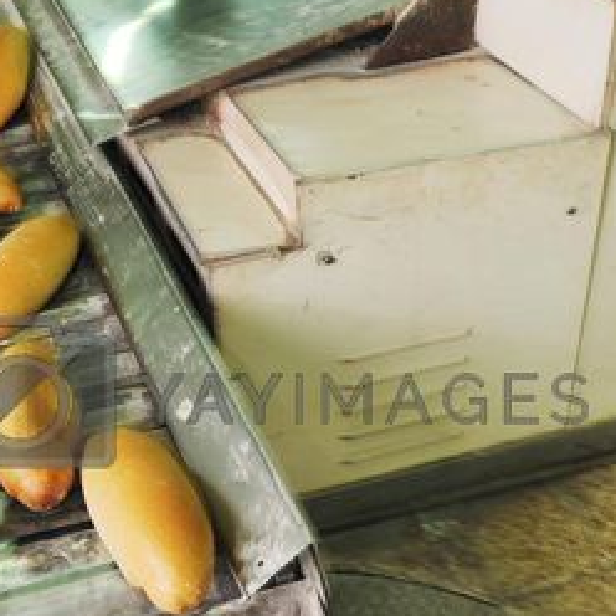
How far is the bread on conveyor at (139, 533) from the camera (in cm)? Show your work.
Edge pixels: (108, 446), (203, 605)
True size ≈ 17.1 cm
Size in pixels = √((203 - 108)² + (605 - 446)²) = 185 px
Focal length ≈ 1180 px
Depth = focal length × true size / size in pixels = 1180 × 17.1 / 185 = 109.1 cm
